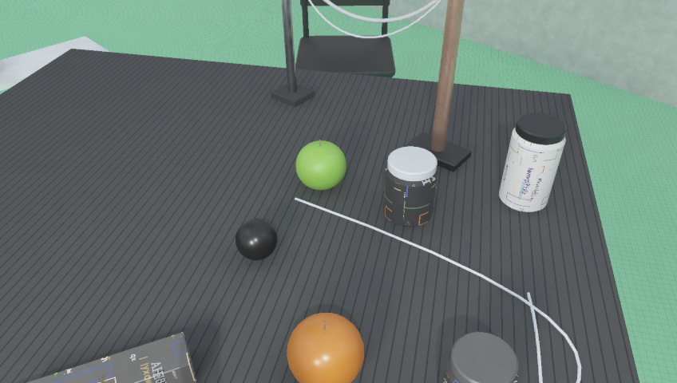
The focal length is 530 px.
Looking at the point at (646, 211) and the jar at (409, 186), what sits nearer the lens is the jar at (409, 186).
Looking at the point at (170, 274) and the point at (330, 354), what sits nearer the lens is the point at (330, 354).
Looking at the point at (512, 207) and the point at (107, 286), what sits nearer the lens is the point at (107, 286).
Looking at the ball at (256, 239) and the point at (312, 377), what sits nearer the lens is the point at (312, 377).
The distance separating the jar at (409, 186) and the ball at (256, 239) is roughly 221 mm.
